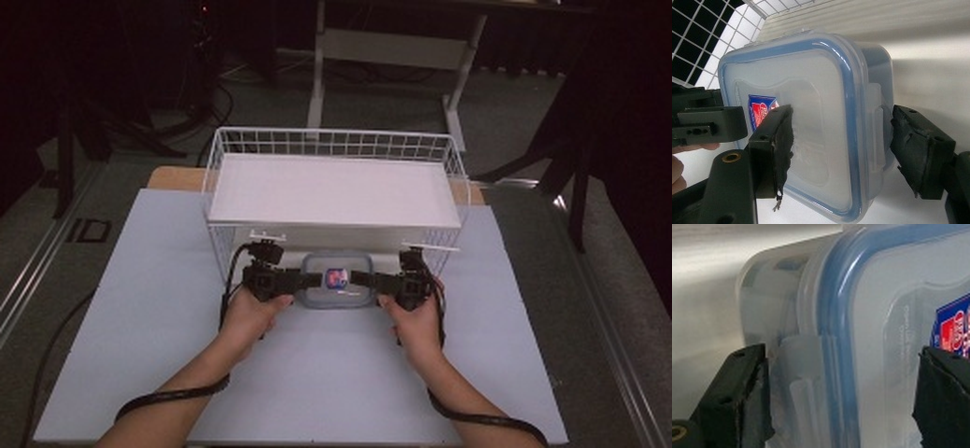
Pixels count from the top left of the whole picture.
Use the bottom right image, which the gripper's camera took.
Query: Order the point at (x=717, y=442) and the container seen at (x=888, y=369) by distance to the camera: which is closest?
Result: The point at (x=717, y=442) is closer to the camera.
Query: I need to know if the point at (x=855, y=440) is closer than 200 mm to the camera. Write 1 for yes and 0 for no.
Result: 1
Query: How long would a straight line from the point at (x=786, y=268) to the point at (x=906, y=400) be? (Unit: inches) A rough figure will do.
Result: It comes to 2 in.
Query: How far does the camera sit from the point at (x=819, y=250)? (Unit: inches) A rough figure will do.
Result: That's 3 in.
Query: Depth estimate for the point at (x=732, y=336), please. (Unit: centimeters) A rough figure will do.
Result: About 15 cm from the camera.
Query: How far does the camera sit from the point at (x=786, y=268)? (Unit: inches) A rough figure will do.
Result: Looks like 4 in.
